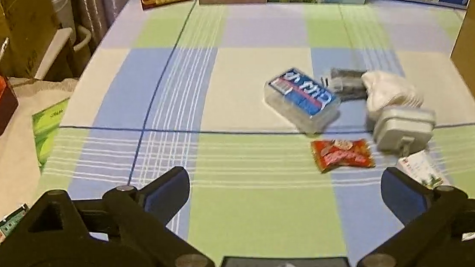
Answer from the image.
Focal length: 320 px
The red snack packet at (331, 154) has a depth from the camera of 34.5 cm.
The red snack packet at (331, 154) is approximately 3.0 cm in width.
